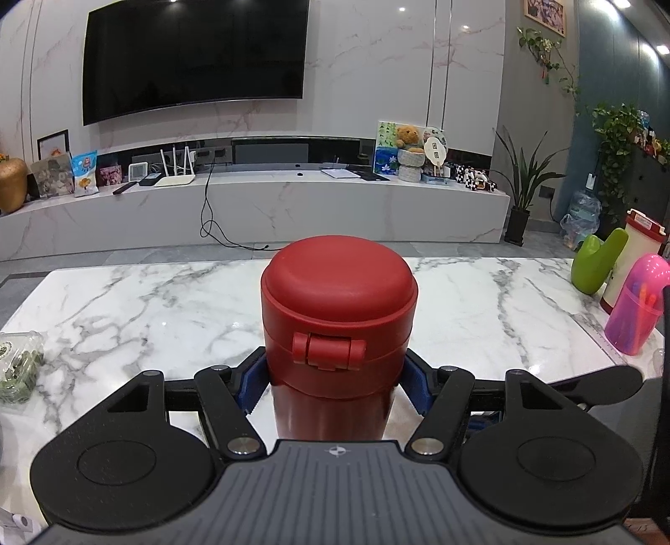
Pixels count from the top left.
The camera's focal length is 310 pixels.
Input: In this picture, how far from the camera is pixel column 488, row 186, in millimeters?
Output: 1626 millimeters
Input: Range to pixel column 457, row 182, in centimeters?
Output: 163.8 centimeters
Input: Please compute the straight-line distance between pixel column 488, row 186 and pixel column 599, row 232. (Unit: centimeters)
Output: 130.4 centimeters
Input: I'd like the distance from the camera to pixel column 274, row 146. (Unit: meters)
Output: 1.556 meters
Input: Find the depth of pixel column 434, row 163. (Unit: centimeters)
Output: 158.4 centimeters
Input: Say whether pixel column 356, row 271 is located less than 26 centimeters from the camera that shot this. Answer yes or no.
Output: yes
